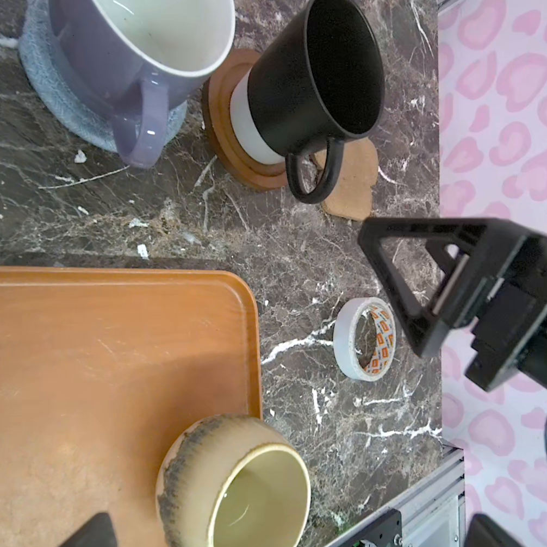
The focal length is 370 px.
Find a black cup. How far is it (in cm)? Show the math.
Pixel: (302, 118)
Edges: (260, 57), (370, 131)
Span in pixels = √((370 − 260)² + (131 − 57)²) = 133 px
Actual span ≈ 9.5 cm
Depth = focal length × actual span / span in pixels = 370 × 9.5 / 133 = 26.4 cm
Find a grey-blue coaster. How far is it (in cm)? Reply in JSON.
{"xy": [73, 114], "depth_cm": 23.7}
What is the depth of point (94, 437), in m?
0.251
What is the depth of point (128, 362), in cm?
26.5
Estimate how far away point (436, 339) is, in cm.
17.3
